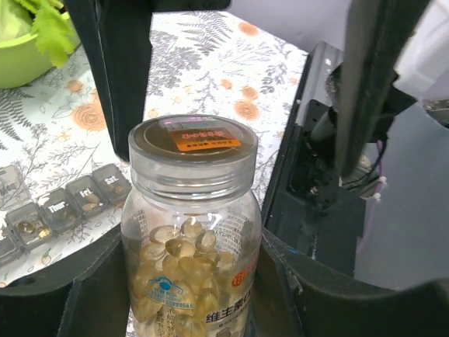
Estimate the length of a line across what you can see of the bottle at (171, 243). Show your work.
True size: about 4.6 cm
Endpoints: (123, 243), (259, 243)
Apparent size = 259 - 123 = 136 px
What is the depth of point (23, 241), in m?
0.262
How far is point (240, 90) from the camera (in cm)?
47.2
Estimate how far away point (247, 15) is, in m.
0.607
